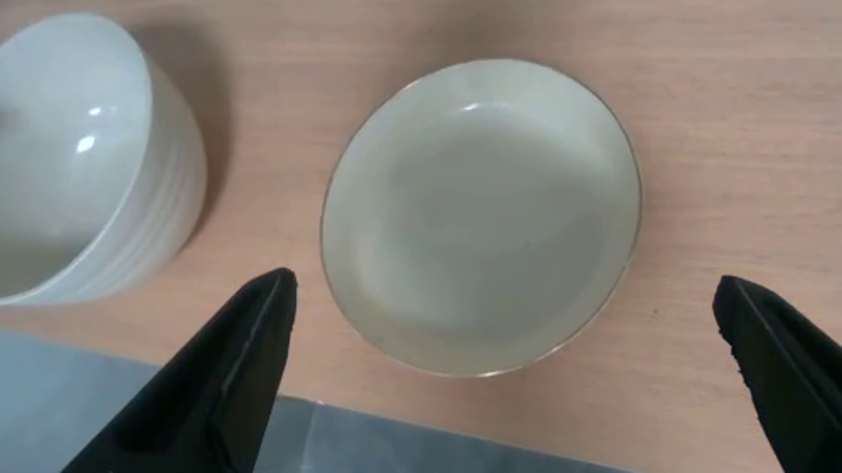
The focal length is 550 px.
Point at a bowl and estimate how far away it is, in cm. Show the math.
Location: (480, 216)
Opposite edges: (390, 354), (573, 79)
Span in the image = √((573 − 390)² + (354 − 79)²) = 330 px
Real span ≈ 15.1 cm
Distance from the camera = focal length × real span ÷ span in the image = 550 × 15.1 ÷ 330 = 25.2 cm
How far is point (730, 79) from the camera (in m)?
0.247
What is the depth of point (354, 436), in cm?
103.5
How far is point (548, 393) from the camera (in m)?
0.254
